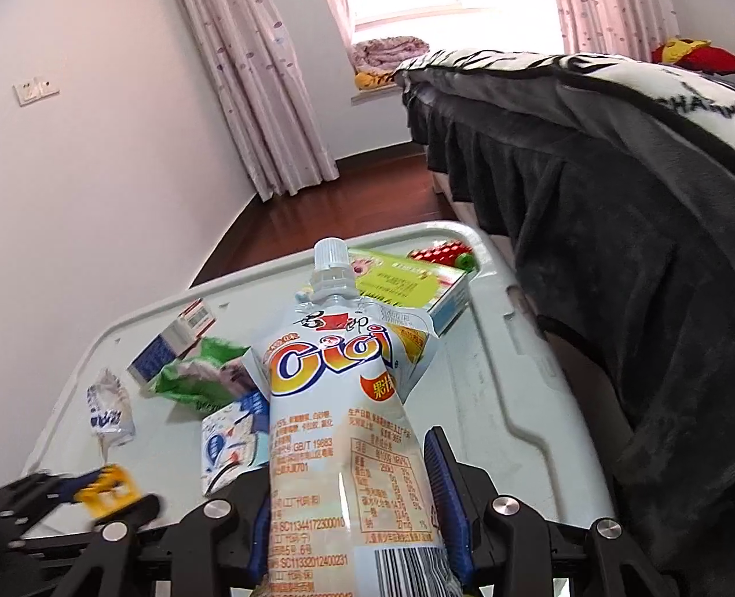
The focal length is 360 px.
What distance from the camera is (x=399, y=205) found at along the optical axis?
150.7 cm

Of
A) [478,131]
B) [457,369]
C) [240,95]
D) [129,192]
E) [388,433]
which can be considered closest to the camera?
[388,433]

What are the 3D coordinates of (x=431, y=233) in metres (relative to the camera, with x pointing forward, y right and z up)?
(0.422, 0.077, 0.080)

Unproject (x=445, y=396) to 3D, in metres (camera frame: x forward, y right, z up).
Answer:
(0.239, 0.056, -0.068)

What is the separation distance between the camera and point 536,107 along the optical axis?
0.248 m

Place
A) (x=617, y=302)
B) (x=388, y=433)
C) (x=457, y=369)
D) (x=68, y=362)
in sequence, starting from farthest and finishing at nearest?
(x=68, y=362) > (x=457, y=369) > (x=617, y=302) > (x=388, y=433)

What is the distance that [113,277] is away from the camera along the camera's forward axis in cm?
87.7

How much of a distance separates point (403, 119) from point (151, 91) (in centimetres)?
136.4

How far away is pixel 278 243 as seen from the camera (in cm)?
155.5

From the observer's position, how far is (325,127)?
1.902m

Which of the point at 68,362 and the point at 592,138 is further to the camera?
the point at 68,362

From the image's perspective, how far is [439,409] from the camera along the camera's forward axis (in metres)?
0.231

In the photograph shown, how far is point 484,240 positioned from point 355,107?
182.3 cm

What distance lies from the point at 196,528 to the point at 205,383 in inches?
8.86

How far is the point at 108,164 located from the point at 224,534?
130.3 centimetres

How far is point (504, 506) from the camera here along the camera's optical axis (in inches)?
2.65

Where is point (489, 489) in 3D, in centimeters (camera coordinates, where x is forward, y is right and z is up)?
(7.8, 3.2, -4.8)

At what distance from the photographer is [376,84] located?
5.858 feet

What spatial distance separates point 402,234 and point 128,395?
1.288 feet

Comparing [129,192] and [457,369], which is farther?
[129,192]

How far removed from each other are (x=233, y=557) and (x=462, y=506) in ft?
0.176

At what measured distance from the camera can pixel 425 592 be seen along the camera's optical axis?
2.07 inches

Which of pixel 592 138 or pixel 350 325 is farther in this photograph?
pixel 592 138
